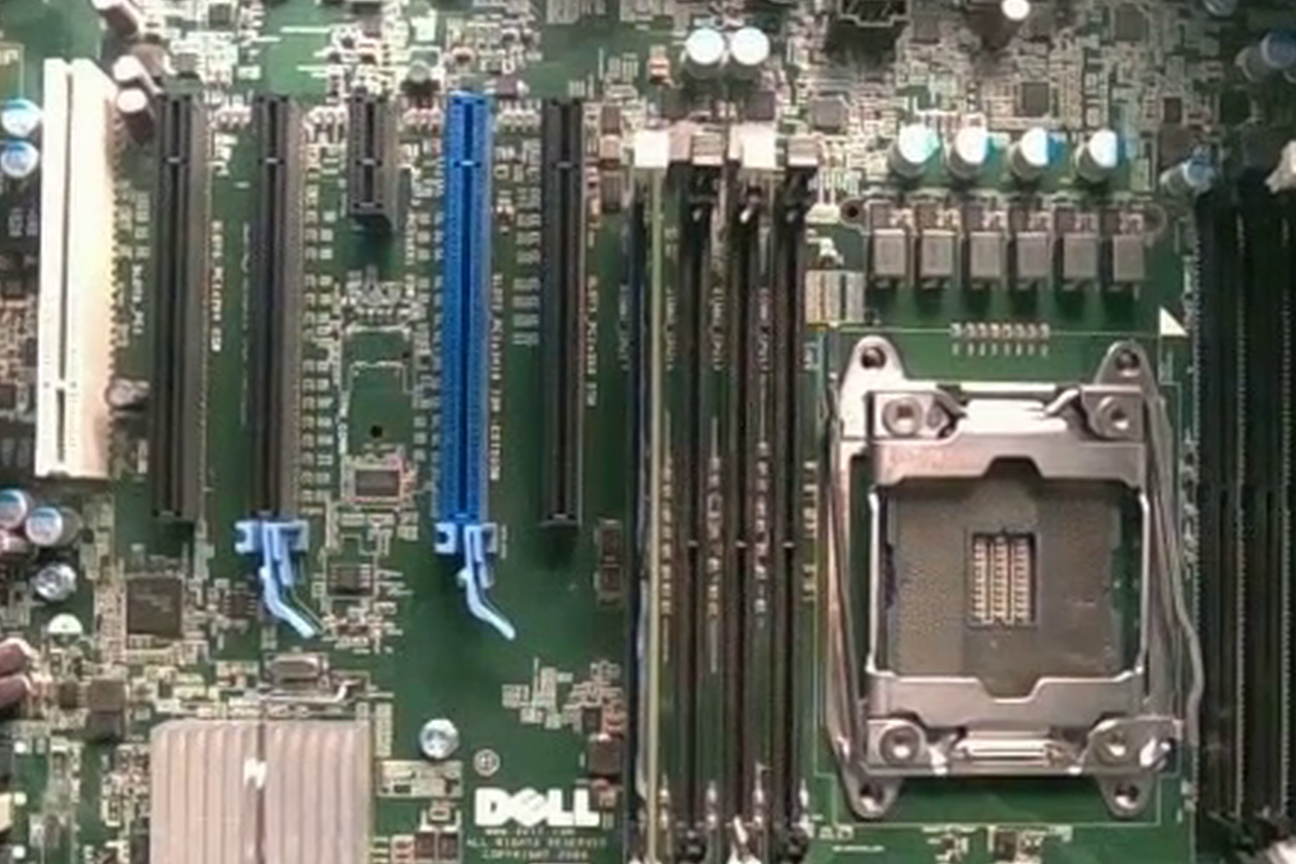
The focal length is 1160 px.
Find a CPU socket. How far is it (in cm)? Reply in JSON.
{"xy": [1003, 527], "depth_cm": 25.0}
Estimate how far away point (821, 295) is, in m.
0.253
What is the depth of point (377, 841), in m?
0.249
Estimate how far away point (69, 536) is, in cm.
24.6
